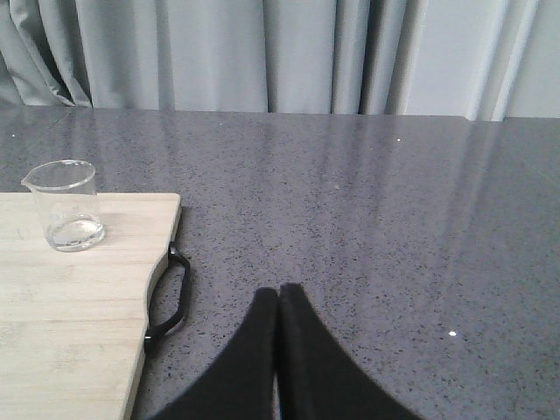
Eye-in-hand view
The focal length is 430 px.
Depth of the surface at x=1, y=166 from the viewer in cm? 52.3 centimeters.
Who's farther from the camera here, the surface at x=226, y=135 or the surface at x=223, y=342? The surface at x=226, y=135.
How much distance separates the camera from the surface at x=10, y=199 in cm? 41.9 centimeters.
